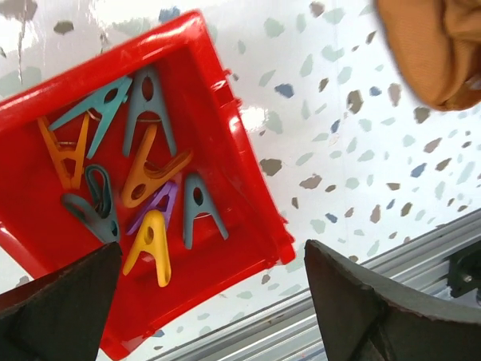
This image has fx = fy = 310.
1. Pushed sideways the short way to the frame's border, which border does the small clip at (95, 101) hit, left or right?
left
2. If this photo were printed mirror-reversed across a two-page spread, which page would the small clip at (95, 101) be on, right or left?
right
